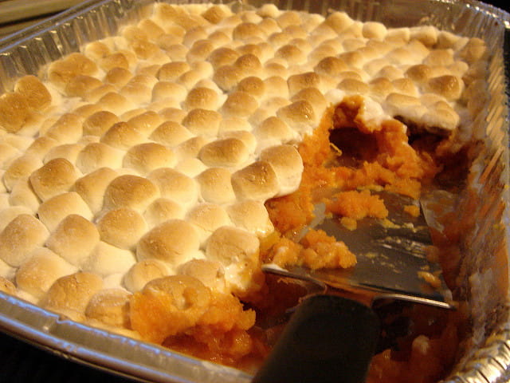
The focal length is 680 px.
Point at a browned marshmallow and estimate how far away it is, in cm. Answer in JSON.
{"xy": [235, 256], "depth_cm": 24.2}
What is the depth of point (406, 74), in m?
0.343
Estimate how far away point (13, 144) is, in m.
0.283
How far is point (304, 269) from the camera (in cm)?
25.7
